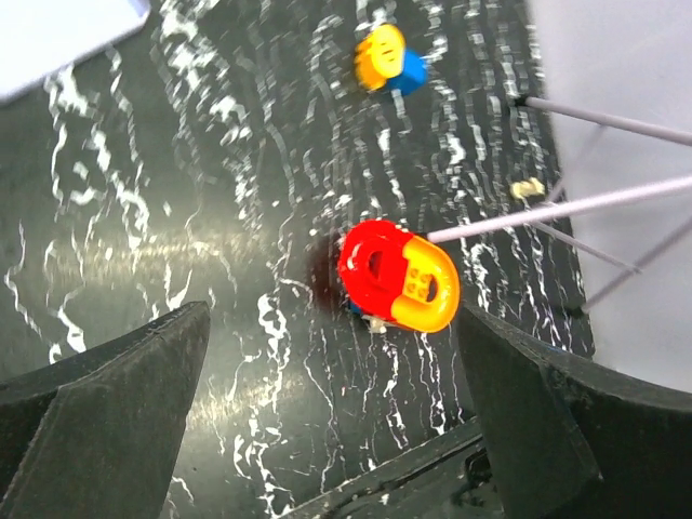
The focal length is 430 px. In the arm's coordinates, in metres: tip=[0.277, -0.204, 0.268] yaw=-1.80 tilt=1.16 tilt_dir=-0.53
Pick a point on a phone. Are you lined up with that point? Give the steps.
Phone: pixel (47, 35)
Going straight down, the gripper lands at: (167, 330)
Error right in the image ≈ -0.111 m
Error up in the image ≈ 0.226 m
Image right, in the arm's axes = (cos(yaw), sin(yaw)) = (cos(-1.80), sin(-1.80)) = (-0.227, -0.974)
Image up, in the arm's axes = (-sin(yaw), cos(yaw)) = (0.974, -0.227)
Move = error right · image right + error up · image up = -0.111 · (-0.227, -0.974) + 0.226 · (0.974, -0.227) = (0.245, 0.057) m
Target = tip + move = (0.277, -0.204) + (0.245, 0.057) = (0.522, -0.147) m
Distance to move = √(0.245² + 0.057²) = 0.252 m
Lined up (within 0.02 m)? 0.252 ≥ 0.02, so no
